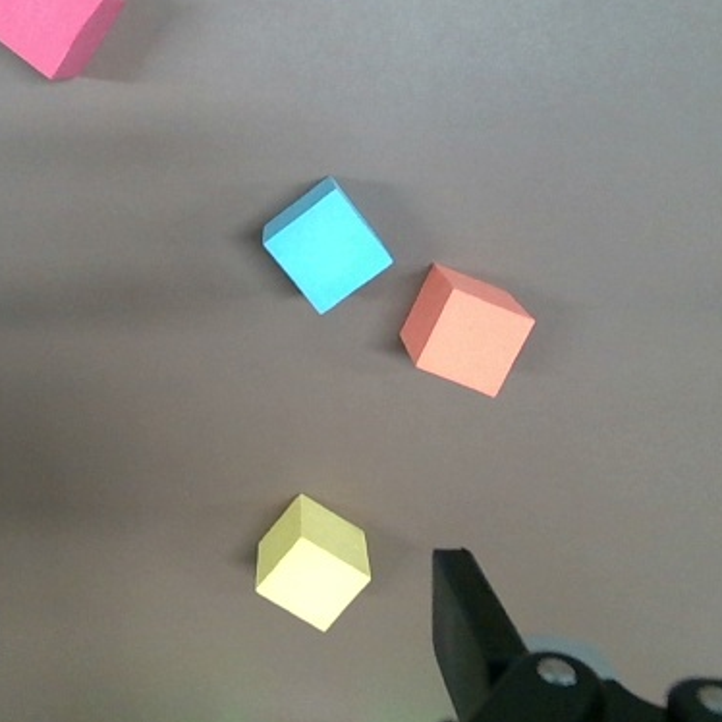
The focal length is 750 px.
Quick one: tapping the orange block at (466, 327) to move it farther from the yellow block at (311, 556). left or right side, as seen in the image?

left

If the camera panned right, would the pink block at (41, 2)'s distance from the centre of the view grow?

yes

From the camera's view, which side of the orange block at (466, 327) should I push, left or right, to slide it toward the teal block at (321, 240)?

right

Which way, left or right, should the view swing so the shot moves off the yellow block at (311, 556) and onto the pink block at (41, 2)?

left

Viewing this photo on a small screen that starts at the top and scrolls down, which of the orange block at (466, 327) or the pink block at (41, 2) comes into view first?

the pink block

